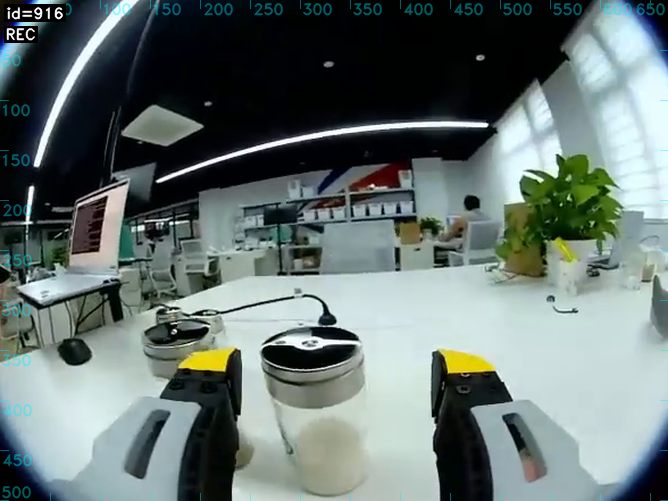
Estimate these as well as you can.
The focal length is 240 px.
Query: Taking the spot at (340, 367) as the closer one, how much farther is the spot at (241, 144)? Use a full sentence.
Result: The spot at (241, 144) is farther from the camera than the spot at (340, 367) by 3.80 meters.
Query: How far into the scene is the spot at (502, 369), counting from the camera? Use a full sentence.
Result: In this image, the depth of the spot at (502, 369) is roughly 0.21 meters.
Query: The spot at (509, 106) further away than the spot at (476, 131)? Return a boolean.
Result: false
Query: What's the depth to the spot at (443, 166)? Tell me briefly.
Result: The camera depth at the spot at (443, 166) is 4.61 meters.
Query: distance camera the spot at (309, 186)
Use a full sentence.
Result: The estimated depth of the spot at (309, 186) from the camera is 5.42 meters.
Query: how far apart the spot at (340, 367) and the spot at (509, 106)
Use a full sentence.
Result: From the spot at (340, 367) to the spot at (509, 106) it is 4.18 meters.
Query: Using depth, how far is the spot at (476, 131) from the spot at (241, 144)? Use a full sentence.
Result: distance from the spot at (476, 131) to the spot at (241, 144) is roughly 4.51 meters
